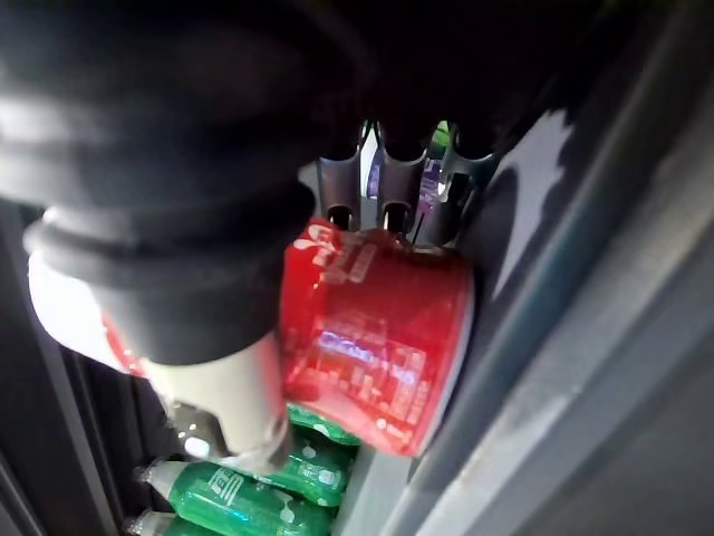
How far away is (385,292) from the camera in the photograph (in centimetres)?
10.1

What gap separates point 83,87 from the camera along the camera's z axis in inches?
1.55

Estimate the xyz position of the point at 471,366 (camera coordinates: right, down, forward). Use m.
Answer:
(0.034, 0.024, 0.094)

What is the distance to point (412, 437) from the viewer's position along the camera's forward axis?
98 millimetres

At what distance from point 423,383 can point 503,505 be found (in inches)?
1.29

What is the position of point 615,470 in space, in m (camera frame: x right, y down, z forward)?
(0.049, 0.034, 0.061)

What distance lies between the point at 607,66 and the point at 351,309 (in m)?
0.083

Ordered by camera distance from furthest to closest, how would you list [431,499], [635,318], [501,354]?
[431,499] → [501,354] → [635,318]

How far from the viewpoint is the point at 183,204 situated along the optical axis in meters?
0.050

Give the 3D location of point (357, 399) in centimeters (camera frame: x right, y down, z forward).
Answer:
(0.3, 3.4, 9.8)

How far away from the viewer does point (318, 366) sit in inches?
3.85

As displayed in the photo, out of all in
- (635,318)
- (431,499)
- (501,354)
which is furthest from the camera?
(431,499)

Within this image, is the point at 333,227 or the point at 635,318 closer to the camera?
the point at 635,318

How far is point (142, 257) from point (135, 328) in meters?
0.020

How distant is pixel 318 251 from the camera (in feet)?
0.346

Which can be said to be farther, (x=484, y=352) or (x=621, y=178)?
(x=484, y=352)

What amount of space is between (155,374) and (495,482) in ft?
0.280

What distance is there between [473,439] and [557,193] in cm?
6.7

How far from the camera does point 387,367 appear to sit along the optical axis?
0.315 feet

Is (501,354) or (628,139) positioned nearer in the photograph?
(628,139)

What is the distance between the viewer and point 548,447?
7.0 centimetres

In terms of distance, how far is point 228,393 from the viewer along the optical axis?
81 mm
